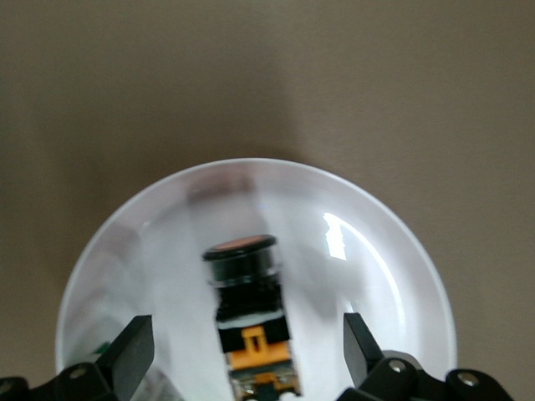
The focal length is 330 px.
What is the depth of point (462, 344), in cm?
16.7
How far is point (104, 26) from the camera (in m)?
0.16
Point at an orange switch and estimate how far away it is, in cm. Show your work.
Pixel: (252, 317)
Edge pixels: (216, 327), (285, 314)
Size in the image = √((285 − 216)² + (327 − 314)²) = 70 px
Physical size ≈ 2.9 cm
Distance from the camera = focal length × physical size / size in the image = 330 × 2.9 / 70 = 13.7 cm
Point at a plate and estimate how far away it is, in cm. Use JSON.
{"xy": [376, 226], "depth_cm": 15.3}
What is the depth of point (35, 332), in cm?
17.0
